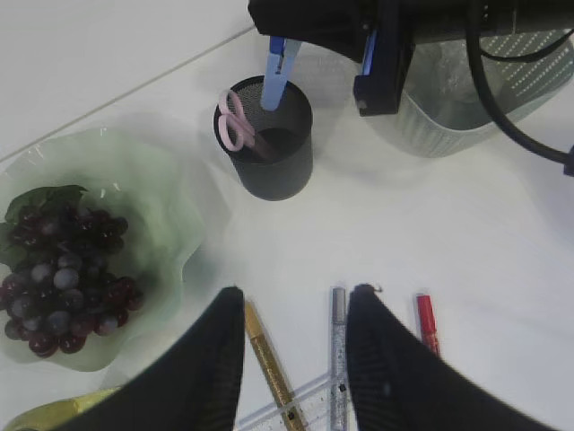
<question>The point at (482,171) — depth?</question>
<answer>45.4 cm.</answer>
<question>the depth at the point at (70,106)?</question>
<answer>52.4 cm.</answer>
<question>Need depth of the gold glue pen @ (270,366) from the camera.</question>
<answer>40.0 cm.</answer>
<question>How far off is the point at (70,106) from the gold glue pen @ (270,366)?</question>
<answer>37.6 cm.</answer>
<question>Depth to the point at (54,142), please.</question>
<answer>44.4 cm.</answer>
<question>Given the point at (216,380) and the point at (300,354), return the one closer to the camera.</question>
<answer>The point at (216,380).</answer>
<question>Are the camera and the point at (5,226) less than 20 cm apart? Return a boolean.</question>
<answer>False</answer>
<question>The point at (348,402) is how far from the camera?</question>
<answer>39.1 cm.</answer>
